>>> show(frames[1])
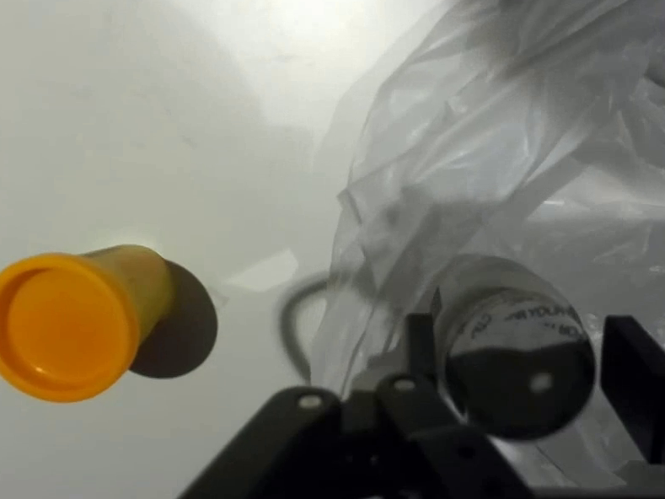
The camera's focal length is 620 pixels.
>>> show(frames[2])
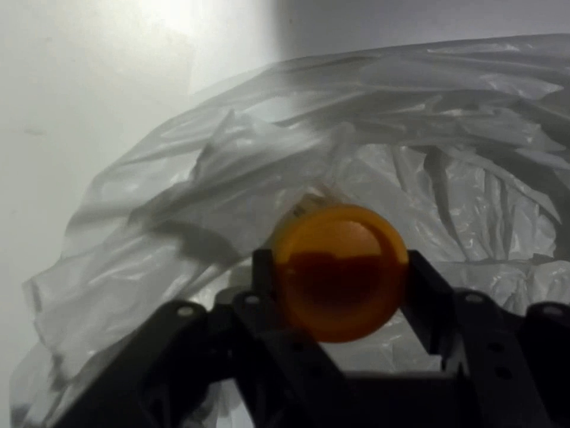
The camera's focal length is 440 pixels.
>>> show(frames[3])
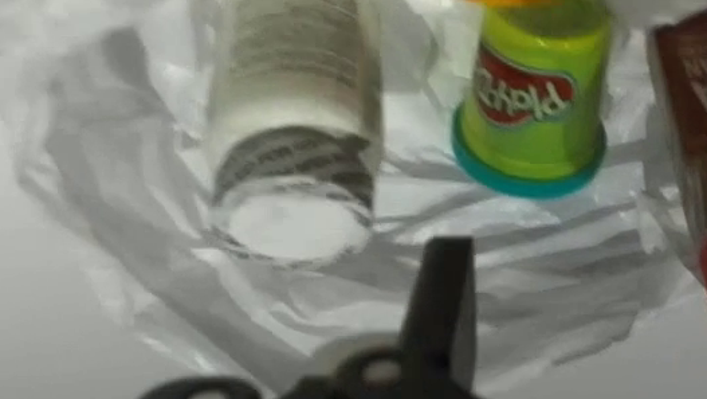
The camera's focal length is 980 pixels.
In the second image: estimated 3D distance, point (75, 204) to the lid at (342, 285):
5.2 in
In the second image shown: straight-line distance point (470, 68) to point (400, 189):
2.3 in
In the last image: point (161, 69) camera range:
12.4 in
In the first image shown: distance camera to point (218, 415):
10.9 in
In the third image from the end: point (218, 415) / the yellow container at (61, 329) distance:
3.3 in
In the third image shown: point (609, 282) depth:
12.7 in
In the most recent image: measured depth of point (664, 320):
18.7 in
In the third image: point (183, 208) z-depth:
13.1 in
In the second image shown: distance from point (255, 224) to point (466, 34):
5.2 in
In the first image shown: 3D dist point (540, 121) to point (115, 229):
7.0 in
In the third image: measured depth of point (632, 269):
12.8 in
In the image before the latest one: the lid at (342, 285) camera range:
6.4 in
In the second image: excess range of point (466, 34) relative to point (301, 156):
1.9 in
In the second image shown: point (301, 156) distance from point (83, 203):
4.6 in
